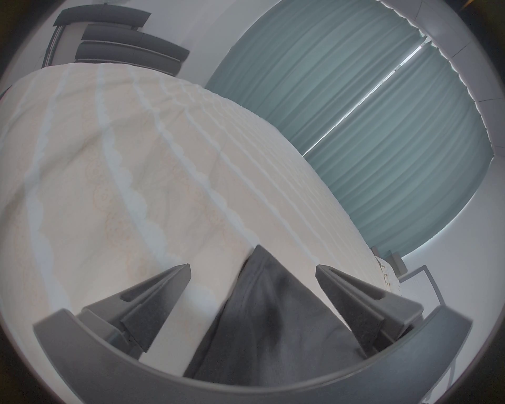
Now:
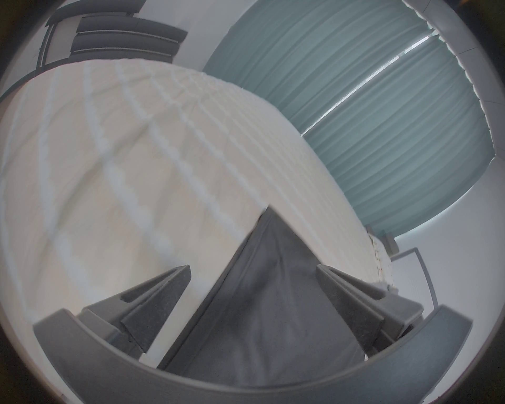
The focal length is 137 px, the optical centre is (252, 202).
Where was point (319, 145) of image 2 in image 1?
[321, 166]
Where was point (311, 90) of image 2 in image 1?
[311, 110]
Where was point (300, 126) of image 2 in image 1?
[301, 147]
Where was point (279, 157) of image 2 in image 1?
[284, 180]
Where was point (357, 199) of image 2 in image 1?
[362, 221]
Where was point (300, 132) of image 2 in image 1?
[301, 153]
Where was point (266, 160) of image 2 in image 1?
[269, 185]
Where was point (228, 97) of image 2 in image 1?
[225, 111]
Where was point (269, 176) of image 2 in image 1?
[273, 207]
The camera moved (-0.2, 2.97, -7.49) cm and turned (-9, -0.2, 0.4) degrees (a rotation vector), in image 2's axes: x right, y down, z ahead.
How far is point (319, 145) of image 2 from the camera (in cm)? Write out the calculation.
In image 1: (321, 166)
Lens distortion: too large to triangulate
Depth by eye ≈ 123.3 cm
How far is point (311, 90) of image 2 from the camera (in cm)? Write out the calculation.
In image 1: (311, 110)
Lens distortion: too large to triangulate
Depth by eye ≈ 101.7 cm
